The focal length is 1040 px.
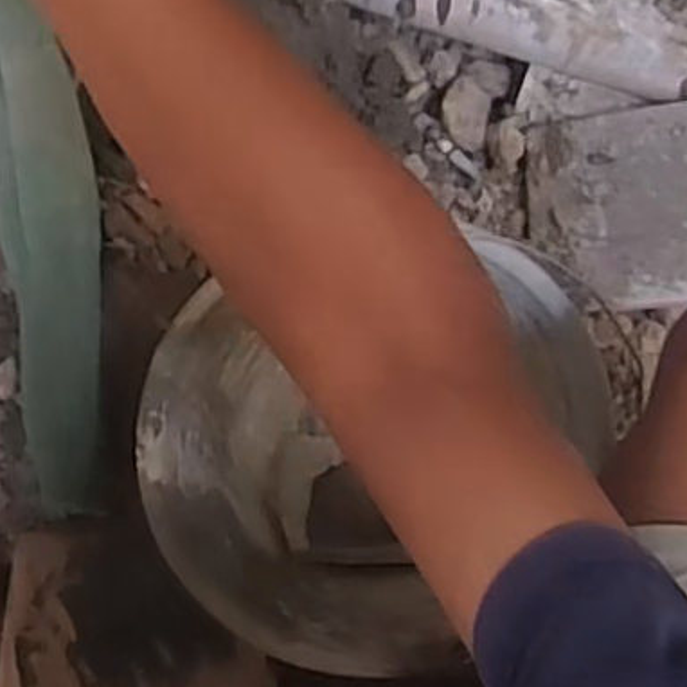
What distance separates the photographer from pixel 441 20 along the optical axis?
718 mm

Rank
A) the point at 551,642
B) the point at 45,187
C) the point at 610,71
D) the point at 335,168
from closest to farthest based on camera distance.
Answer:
the point at 551,642 → the point at 335,168 → the point at 45,187 → the point at 610,71

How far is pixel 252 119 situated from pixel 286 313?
67 mm

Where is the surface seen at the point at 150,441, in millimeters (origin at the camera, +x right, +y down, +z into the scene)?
(-107, 54, 570)

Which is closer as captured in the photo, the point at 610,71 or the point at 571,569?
the point at 571,569

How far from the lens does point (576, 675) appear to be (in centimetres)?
28.2

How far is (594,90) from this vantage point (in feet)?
2.429

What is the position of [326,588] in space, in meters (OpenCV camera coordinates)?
(-0.011, 0.152, 0.638)

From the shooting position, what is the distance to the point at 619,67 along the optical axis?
0.717m

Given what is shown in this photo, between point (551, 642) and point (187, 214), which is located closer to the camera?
point (551, 642)

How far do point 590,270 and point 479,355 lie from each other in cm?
39.2

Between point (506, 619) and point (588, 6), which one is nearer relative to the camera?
point (506, 619)

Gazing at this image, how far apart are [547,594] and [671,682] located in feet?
0.138

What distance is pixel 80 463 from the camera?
691mm

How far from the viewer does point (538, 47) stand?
0.718 m

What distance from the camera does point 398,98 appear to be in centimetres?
79.1

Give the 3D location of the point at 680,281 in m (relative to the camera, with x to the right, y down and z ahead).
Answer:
(0.223, -0.040, 0.703)

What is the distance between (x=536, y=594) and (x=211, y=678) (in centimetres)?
44.7

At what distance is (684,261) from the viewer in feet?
2.314

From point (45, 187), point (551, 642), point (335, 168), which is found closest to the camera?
point (551, 642)

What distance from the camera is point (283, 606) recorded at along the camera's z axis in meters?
0.603

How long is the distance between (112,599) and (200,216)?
0.402 m

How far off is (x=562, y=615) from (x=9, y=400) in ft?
1.627
